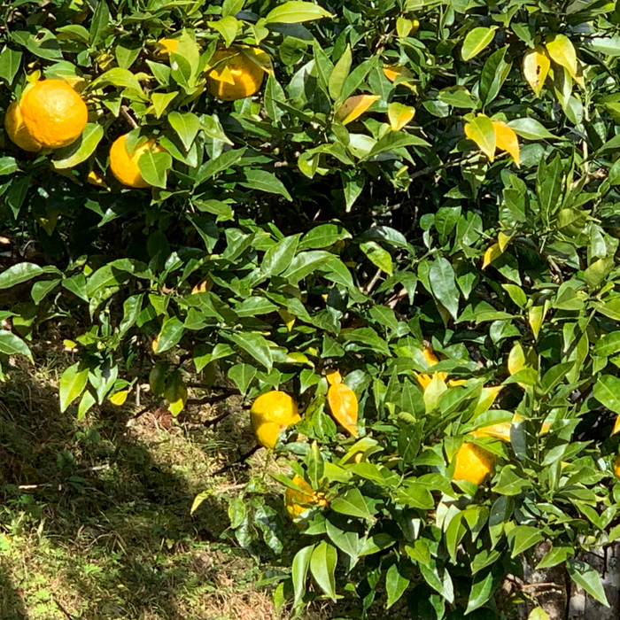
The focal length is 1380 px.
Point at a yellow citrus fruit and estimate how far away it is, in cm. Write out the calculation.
Position in the image: (53, 113)
Opposite edges: (34, 84), (73, 142)
Size in pixels = sqrt((73 - 34)^2 + (142 - 84)^2) = 70 px
Physical size: about 6.7 cm
Depth = focal length * physical size / size in pixels = 1380 * 6.7 / 70 = 132.1 cm
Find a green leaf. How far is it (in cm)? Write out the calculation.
Position in the image: (549, 185)
Opposite edges: (547, 220), (556, 154)
Size in pixels = sqrt((556 - 547)^2 + (220 - 154)^2) = 67 px
Physical size: about 6.9 cm
Depth = focal length * physical size / size in pixels = 1380 * 6.9 / 67 = 142.1 cm
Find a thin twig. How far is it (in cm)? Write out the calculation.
Position in the image: (238, 461)
Opposite edges: (213, 475), (261, 446)
Size in pixels = sqrt((261 - 213)^2 + (475 - 446)^2) = 56 px
Physical size: about 7.1 cm
Depth = focal length * physical size / size in pixels = 1380 * 7.1 / 56 = 175.0 cm
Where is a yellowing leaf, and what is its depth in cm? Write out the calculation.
Position in the image: (344, 406)
Opposite edges: (336, 383), (353, 436)
Size in pixels = sqrt((353 - 336)^2 + (436 - 383)^2) = 56 px
Physical size: about 5.8 cm
Depth = focal length * physical size / size in pixels = 1380 * 5.8 / 56 = 142.9 cm
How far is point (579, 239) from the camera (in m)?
1.464
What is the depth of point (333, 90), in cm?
140.1
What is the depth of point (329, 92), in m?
1.404
